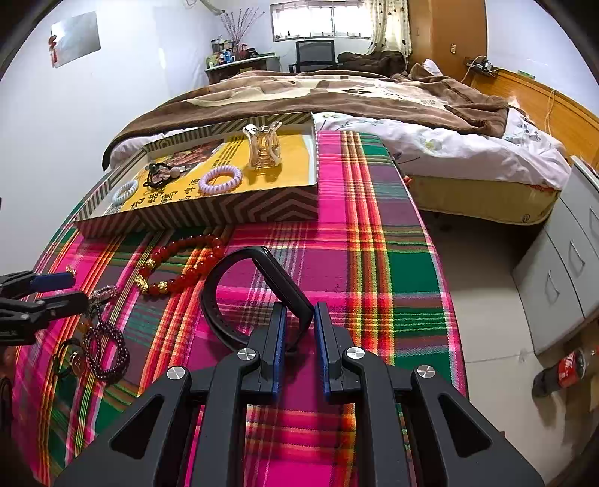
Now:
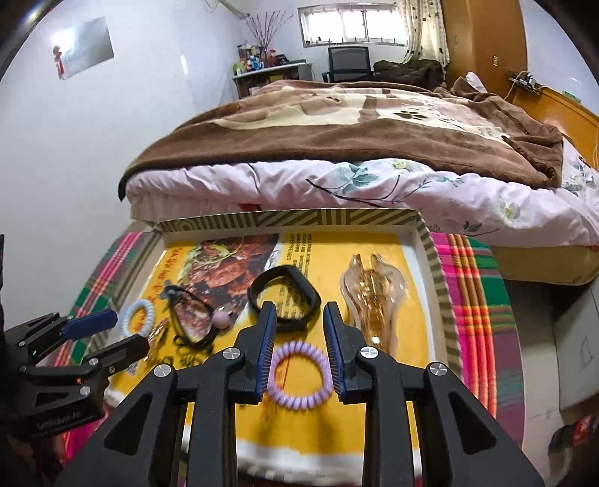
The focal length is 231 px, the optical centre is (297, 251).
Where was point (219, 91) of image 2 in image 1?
[193, 82]
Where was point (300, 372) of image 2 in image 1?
[222, 181]
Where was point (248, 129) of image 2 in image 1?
[215, 106]
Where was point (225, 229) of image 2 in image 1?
[190, 141]
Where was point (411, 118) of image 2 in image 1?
[356, 92]
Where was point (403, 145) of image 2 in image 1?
[338, 106]
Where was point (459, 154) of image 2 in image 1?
[391, 112]
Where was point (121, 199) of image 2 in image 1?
[104, 168]
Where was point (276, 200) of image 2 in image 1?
hidden
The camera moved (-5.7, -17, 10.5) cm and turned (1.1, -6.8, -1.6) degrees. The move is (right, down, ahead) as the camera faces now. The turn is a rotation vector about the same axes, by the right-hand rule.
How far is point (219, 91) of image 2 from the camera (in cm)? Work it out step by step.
Same point in image 1: (193, 82)
Lens distortion: too large to triangulate
Depth: about 173.7 cm
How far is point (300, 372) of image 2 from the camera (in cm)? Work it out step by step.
Same point in image 1: (222, 181)
Lens distortion: too large to triangulate
Depth: about 15.6 cm
